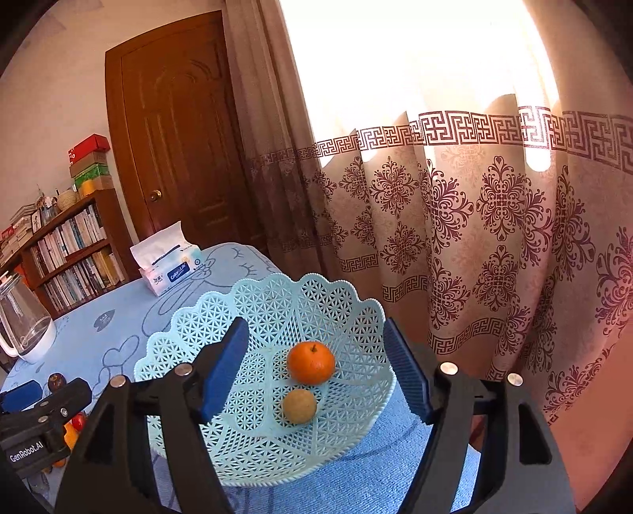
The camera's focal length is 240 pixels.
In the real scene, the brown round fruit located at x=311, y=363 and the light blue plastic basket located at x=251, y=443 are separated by 0.082 meters, point to point.
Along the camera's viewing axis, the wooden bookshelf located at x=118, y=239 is 1.002 meters out.
